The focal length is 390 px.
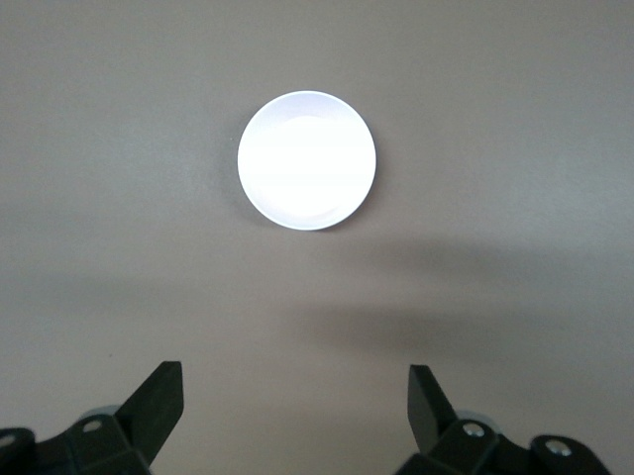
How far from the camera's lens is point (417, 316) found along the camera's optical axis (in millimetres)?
387

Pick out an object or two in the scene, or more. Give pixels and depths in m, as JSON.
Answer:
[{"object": "pink bowl", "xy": [307, 161], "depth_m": 0.372}]

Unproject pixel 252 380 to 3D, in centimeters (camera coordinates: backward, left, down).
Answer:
(-39.8, 7.1, 14.4)

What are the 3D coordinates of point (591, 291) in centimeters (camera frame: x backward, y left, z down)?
(-37.9, -27.1, 5.0)

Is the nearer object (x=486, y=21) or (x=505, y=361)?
(x=486, y=21)

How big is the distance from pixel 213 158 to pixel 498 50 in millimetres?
293

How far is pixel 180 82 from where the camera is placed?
0.37 metres

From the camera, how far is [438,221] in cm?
37.9

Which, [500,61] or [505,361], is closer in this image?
[500,61]

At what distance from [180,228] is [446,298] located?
0.28 metres

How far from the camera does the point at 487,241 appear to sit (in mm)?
378

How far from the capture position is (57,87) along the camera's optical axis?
37.6cm

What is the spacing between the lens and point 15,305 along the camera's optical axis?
398mm

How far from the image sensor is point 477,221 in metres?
0.38

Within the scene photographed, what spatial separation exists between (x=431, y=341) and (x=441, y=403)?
0.28m

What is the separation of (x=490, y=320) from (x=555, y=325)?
0.213 feet

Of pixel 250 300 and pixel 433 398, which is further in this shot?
pixel 250 300

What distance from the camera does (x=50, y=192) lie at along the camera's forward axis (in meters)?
0.39
